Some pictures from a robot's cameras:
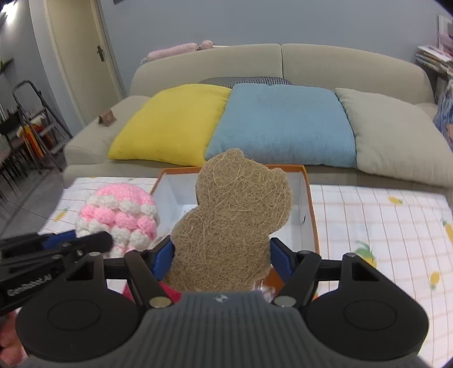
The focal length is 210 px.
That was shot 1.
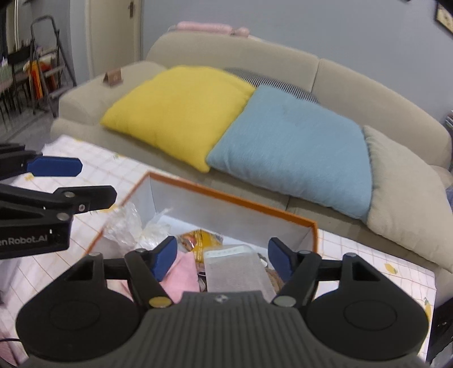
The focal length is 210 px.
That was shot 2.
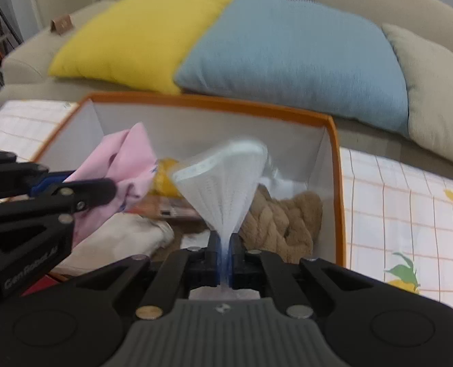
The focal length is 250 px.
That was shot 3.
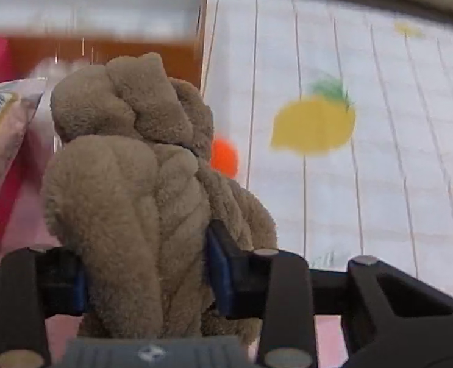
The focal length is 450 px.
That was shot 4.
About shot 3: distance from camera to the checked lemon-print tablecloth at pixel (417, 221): 28.9 centimetres
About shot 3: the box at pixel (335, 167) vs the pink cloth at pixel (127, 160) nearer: the pink cloth
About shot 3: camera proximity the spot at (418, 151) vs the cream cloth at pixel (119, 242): the cream cloth at pixel (119, 242)
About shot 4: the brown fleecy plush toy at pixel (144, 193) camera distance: 11.8 centimetres
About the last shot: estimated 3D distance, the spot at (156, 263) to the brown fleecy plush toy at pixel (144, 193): 2.0 centimetres
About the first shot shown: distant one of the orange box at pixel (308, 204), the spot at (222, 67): the spot at (222, 67)
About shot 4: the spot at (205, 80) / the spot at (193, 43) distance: 15.4 centimetres
